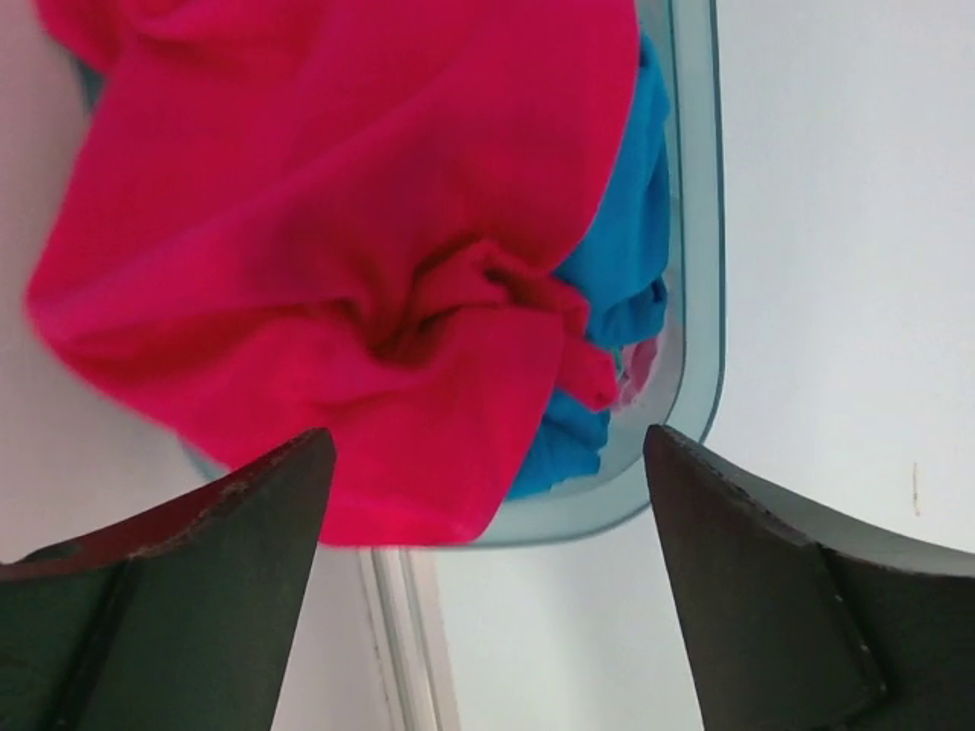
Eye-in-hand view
[request] If the crimson-red t-shirt near column 306, row 229 gets towed away from the middle of the image, which side goes first, right or left?
[reply] left
[request] If you swept your gaze across the photo from one side edge to the other, which edge, left or right, should you start from to reach the grey-teal tub near column 693, row 229 as late as possible?
[reply] left
[request] Which way should the gripper drift, left or right, to bump into the crimson-red t-shirt near column 306, row 229?
[reply] left
